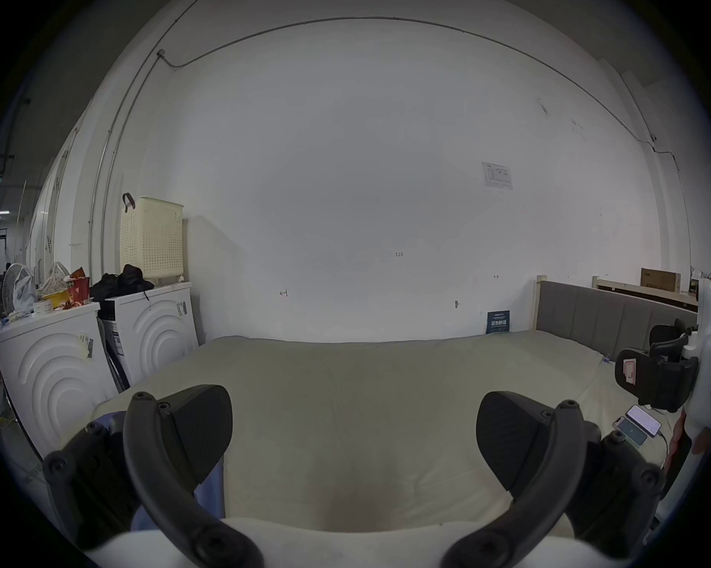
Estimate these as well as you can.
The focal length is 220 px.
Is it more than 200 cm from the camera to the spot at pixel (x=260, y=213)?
no
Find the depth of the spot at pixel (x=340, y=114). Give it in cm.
106 cm
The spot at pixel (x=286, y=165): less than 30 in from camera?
no
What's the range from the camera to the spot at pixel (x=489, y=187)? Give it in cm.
108 cm
